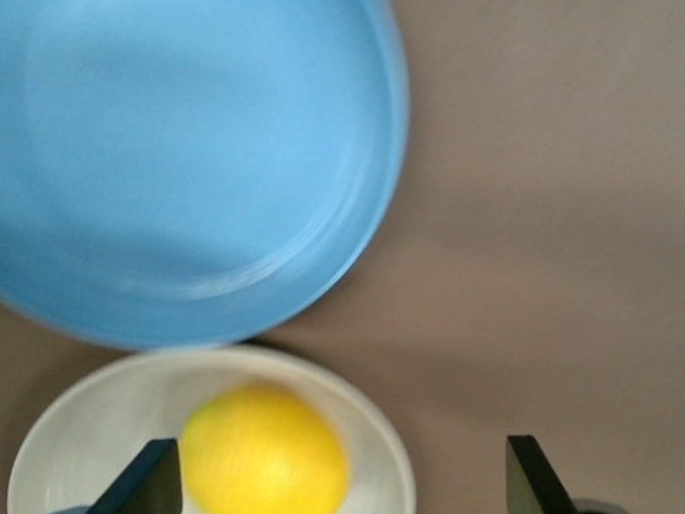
From the camera's point of view, which is nearer: point 121,105 or point 470,350? Looks like point 121,105.
What is the depth value of point 294,368? A rough figure will do. Close to 25 cm.
How much distance separates the camera from point 400,7? A rough figure will do. About 21 cm.
